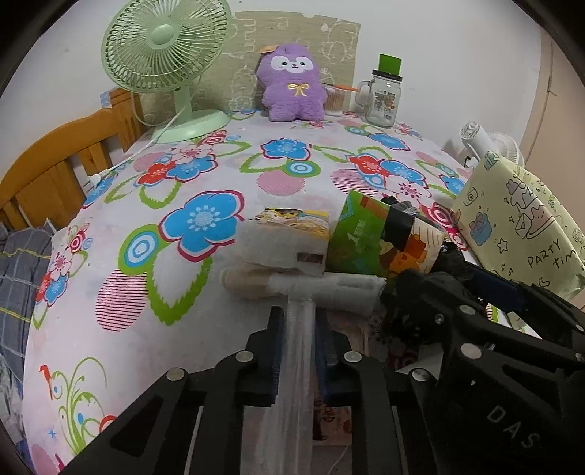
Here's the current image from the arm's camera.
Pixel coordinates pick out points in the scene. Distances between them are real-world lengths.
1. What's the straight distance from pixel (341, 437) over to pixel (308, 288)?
8.9 centimetres
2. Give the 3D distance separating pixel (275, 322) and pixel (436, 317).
7.3 centimetres
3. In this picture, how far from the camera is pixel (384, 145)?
35.5 centimetres
